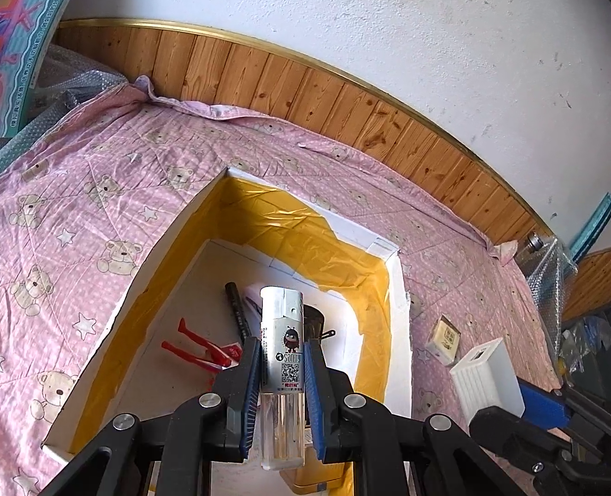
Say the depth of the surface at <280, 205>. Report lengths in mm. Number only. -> 317
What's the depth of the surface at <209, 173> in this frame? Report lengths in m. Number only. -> 0.467
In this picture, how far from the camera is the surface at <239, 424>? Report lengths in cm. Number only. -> 6.6
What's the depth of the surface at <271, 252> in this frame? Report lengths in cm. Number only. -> 36.6
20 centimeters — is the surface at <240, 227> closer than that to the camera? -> No.
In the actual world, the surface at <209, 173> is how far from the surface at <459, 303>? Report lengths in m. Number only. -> 0.560
